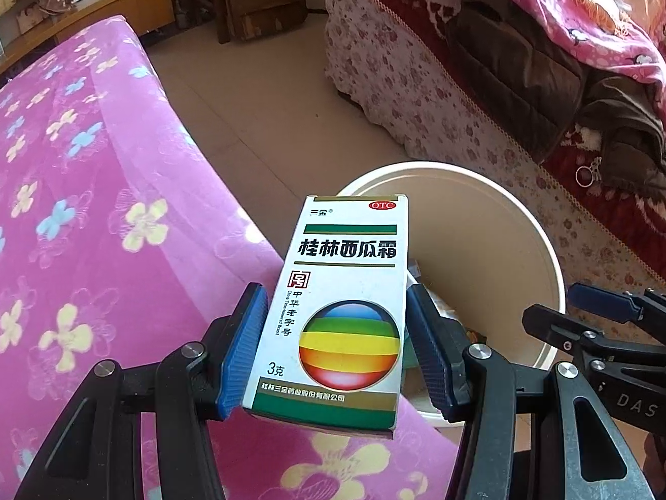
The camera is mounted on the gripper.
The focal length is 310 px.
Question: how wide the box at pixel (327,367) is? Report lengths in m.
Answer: 0.048

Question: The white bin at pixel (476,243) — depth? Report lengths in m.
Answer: 0.375

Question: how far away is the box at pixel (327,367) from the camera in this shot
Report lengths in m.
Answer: 0.093

